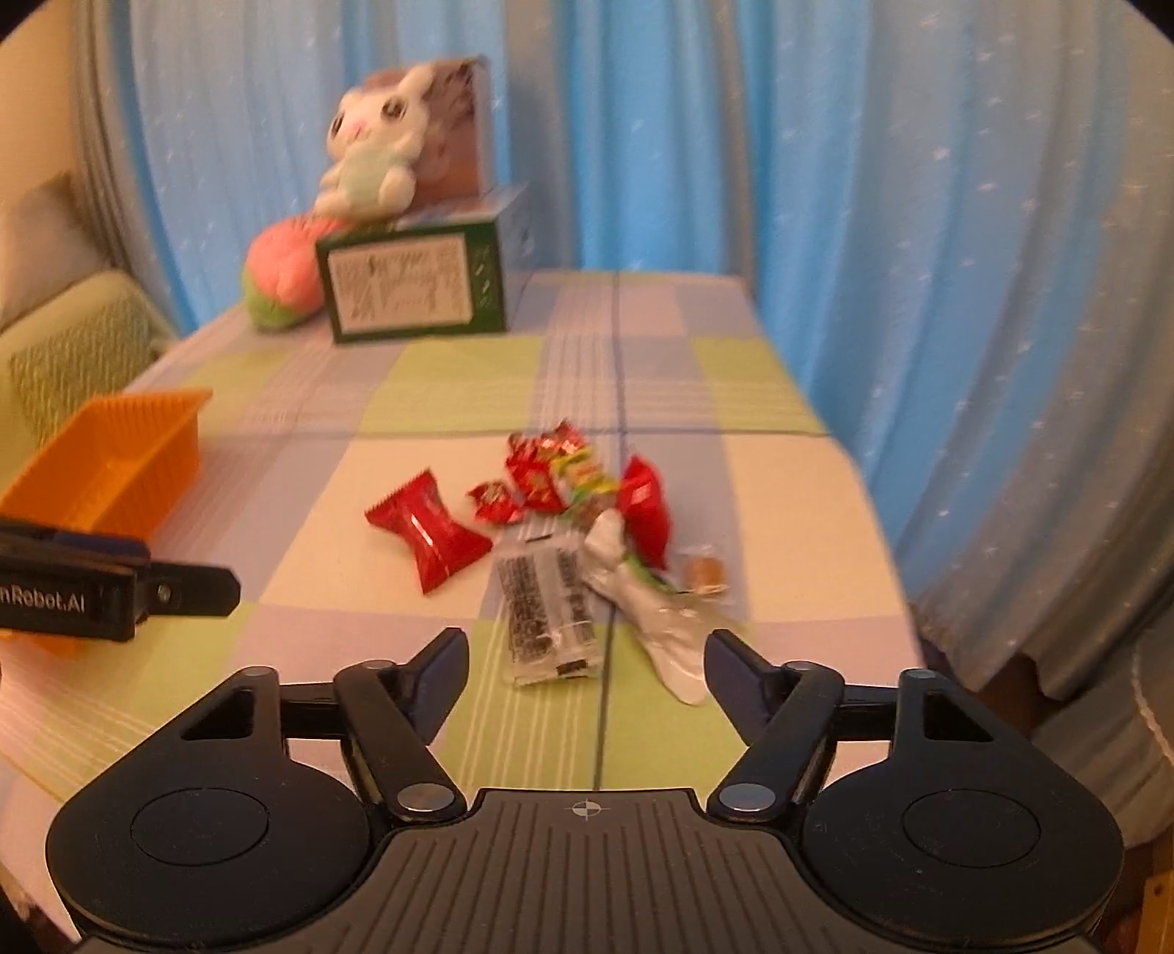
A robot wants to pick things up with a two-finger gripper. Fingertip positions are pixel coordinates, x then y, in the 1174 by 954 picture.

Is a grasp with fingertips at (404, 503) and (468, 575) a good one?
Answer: Yes

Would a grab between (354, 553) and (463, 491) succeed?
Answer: Yes

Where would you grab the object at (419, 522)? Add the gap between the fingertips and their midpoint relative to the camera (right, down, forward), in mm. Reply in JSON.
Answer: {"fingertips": [[393, 561], [467, 522]], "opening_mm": 52, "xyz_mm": [-94, 20, 323]}

